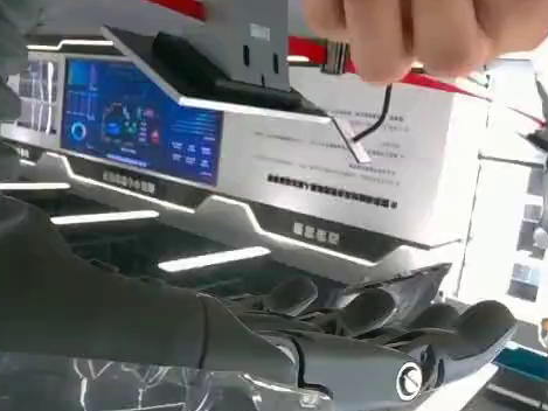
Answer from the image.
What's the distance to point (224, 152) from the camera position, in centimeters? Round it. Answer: roughly 652 cm
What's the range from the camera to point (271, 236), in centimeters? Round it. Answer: roughly 616 cm
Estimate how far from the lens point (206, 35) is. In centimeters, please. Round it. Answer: roughly 117 cm
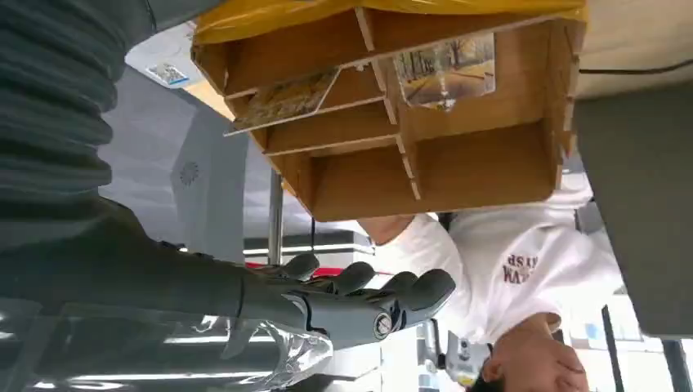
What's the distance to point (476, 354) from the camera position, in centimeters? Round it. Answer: roughly 172 cm
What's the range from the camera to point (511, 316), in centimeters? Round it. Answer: roughly 76 cm
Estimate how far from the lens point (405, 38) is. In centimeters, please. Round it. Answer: roughly 18 cm
